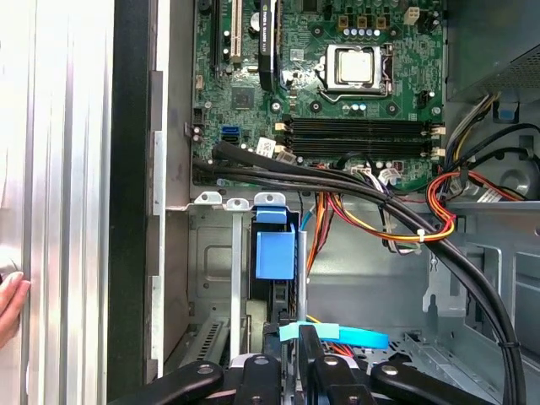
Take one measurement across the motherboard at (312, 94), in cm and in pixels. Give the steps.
Physical size ≈ 24.6 cm
Endpoints: (193, 94), (442, 94)
Size in the image = 442 − 193 = 249 px
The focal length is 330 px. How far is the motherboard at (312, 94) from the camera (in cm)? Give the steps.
Depth = focal length × physical size / size in the image = 330 × 24.6 / 249 = 32.6 cm
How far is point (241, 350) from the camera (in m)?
0.19
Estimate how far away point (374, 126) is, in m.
0.32
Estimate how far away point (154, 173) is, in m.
0.17
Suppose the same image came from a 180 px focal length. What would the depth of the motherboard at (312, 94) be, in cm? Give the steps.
Depth = focal length × physical size / size in the image = 180 × 24.6 / 249 = 17.8 cm
